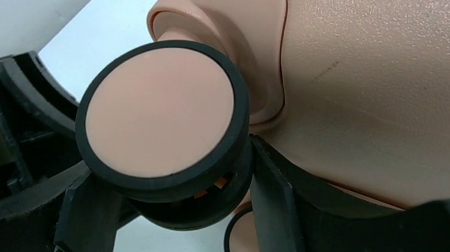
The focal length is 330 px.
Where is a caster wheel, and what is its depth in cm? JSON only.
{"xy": [163, 114], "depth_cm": 9.8}
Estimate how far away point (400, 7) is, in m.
0.09
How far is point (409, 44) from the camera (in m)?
0.09
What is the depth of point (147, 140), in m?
0.09
